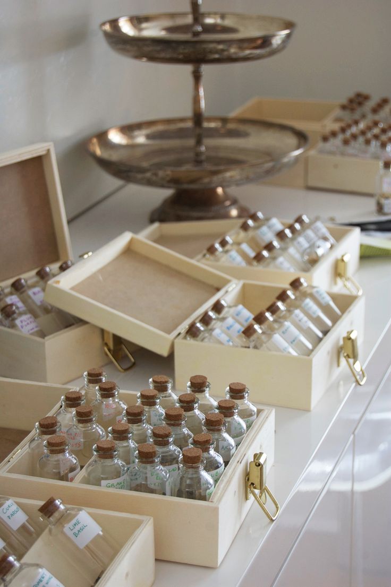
**Estimate how far from the lens the point at (201,483) is. Reply in plain English.**
From the lens, the point at (201,483) is about 0.999 m away.

**Tell me the distance between the camera and the glass bottle at pixel (166,452). Reply in plain English.**
The distance between the lens and the glass bottle at pixel (166,452) is 1.017 m.

**Compute the depth of the brass latch on box at pixel (260,485) in camera coordinates. Reply in plain English.**
The camera is separated from the brass latch on box at pixel (260,485) by 1.034 m.

